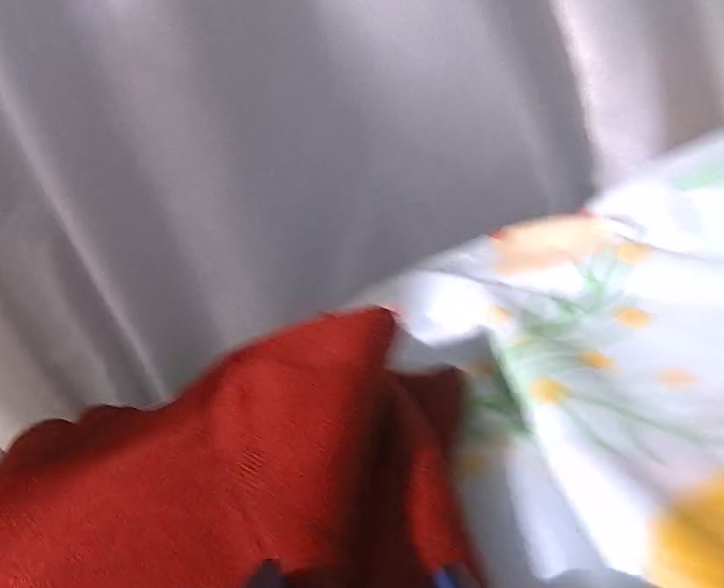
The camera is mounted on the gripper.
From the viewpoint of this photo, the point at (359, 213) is 45cm away.
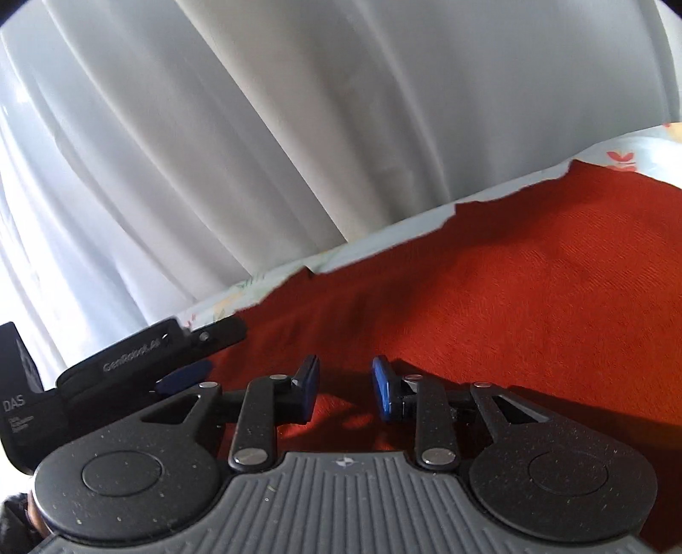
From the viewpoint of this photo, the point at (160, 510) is 4cm away.
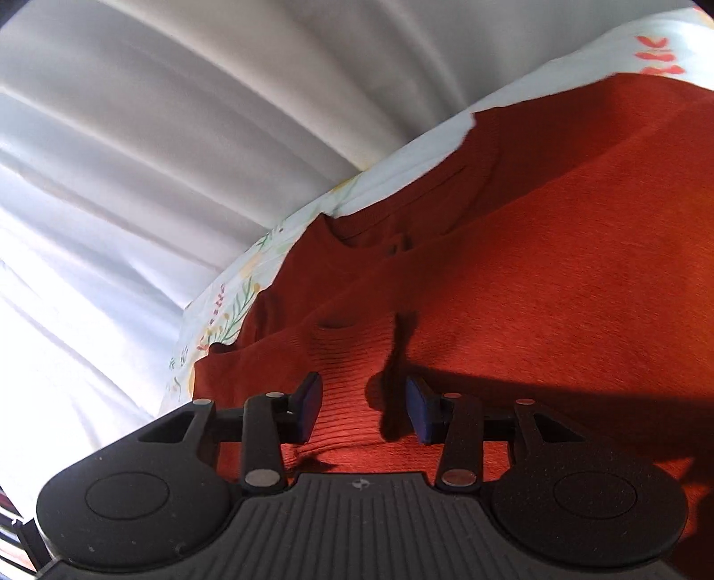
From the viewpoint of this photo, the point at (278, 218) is 44cm away.
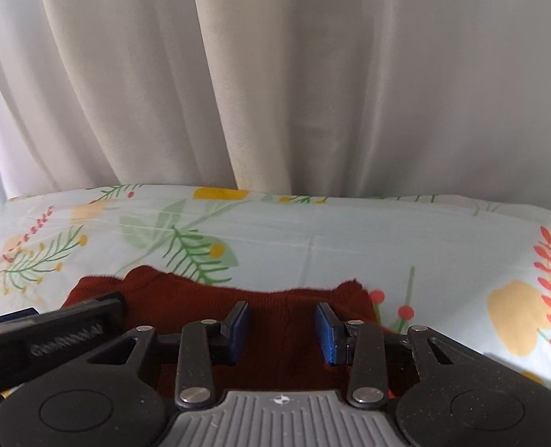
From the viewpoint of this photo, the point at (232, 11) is 18cm away.
